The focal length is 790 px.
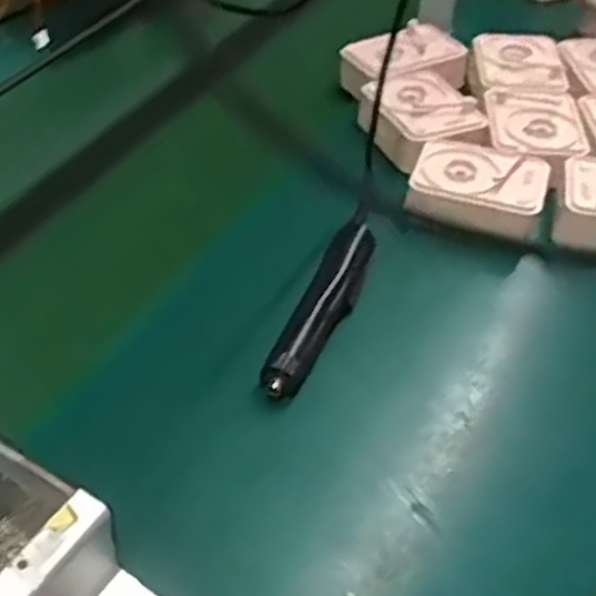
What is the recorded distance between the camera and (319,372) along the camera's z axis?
73.5 cm

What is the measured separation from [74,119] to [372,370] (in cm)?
76.4

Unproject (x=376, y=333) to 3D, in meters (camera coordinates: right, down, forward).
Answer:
(0.069, 0.036, 0.743)

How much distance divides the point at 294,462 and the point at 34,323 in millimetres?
307

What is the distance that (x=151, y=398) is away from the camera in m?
0.806

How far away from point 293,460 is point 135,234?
268 millimetres

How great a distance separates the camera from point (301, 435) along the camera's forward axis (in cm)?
75.8

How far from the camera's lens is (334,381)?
73.3cm

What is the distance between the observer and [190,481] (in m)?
0.807

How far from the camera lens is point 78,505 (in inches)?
15.52

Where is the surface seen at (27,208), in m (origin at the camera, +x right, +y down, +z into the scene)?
(-0.271, -0.088, 0.780)

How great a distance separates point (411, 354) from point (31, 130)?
2.682 ft

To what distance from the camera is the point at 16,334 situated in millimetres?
808

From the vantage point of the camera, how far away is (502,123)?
92.2 cm

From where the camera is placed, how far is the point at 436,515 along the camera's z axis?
1.946 feet

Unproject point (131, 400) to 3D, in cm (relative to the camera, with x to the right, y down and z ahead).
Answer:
(-17.6, 10.8, 81.0)
